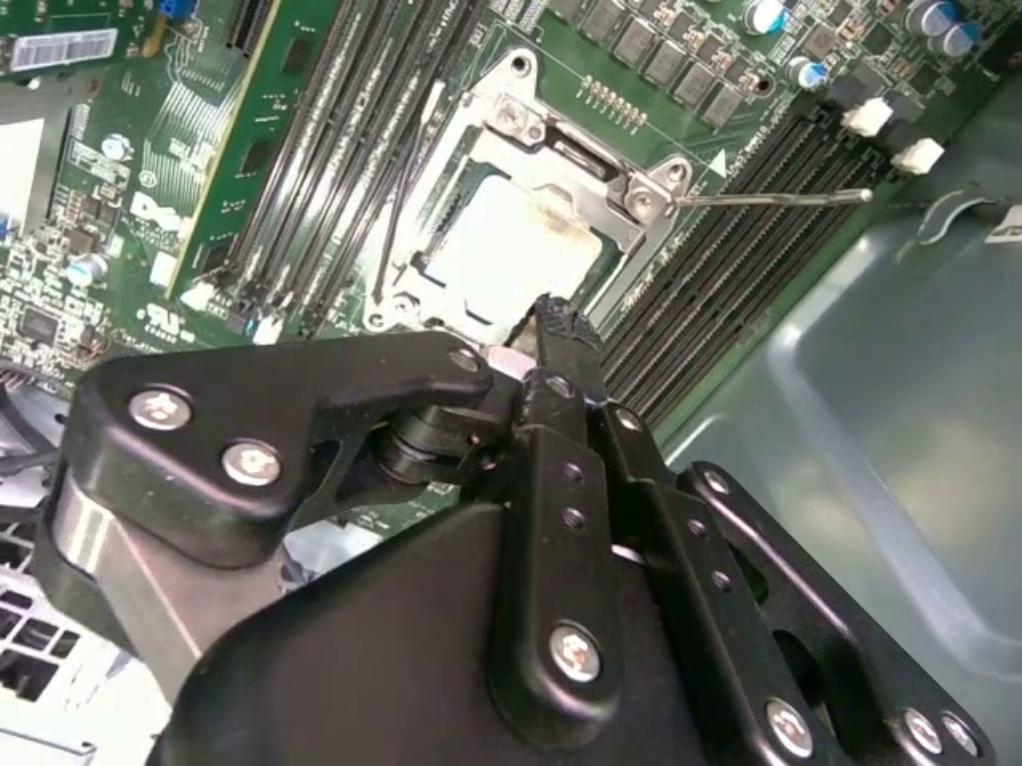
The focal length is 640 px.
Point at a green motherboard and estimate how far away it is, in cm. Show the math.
Position in the image: (534, 134)
Opposite edges: (51, 210), (879, 210)
Size in pixels = 879 - 51 = 828 px
Real size ≈ 26.2 cm
Distance = focal length · real size / size in pixels = 640 · 26.2 / 828 = 20.3 cm
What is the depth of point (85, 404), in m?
0.066
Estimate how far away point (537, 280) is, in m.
0.203
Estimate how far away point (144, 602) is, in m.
0.064
